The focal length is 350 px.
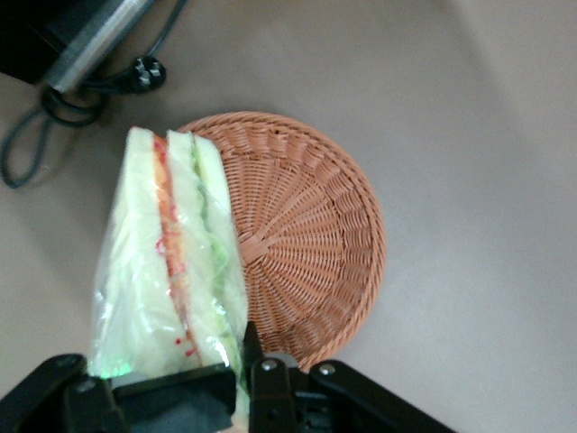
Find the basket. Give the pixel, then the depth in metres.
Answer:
(310, 234), 0.413 metres

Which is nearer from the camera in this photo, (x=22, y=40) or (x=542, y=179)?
(x=22, y=40)

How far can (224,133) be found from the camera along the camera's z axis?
376mm

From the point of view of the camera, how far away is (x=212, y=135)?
0.37 meters

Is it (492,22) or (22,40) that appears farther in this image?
(492,22)

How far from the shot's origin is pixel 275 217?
1.348 feet

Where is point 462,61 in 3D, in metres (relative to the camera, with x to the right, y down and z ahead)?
(0.201, -0.186, 0.407)

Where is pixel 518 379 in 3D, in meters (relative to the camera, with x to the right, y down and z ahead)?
(0.291, 0.202, 0.444)

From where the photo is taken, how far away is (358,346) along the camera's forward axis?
0.44 m

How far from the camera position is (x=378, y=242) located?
0.38 metres

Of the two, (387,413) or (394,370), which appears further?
(394,370)

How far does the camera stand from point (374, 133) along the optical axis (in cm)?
41.3

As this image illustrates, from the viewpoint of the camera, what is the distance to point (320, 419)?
106 millimetres

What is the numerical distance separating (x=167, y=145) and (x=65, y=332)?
0.38 meters

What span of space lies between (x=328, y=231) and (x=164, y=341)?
304 millimetres

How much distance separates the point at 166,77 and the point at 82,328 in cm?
32.2

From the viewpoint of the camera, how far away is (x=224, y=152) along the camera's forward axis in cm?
39.4

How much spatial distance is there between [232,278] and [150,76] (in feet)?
1.08

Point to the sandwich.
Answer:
(167, 262)
